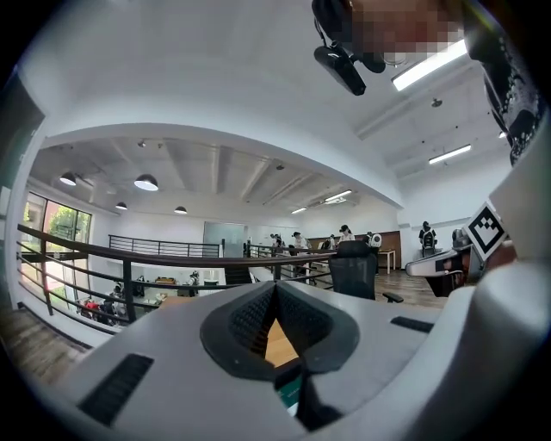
Query: Depth reading at the spot at 206,179 in meters? Reply in plain English.
Result: Close to 4.88 m.
Query: Guess how far the spot at 350,209 is from the lens. (Unit: meters) Reply in plain English.
Result: About 5.25 m from the camera.
Query: What distance is the spot at 176,143 from the camera at in meters? Reply in plain English.
Result: It's roughly 2.80 m from the lens.
Query: Now find how far the spot at 176,143 is from the spot at 206,179. (Unit: meters) Reply in plain English.
Result: Estimated: 2.13 m.
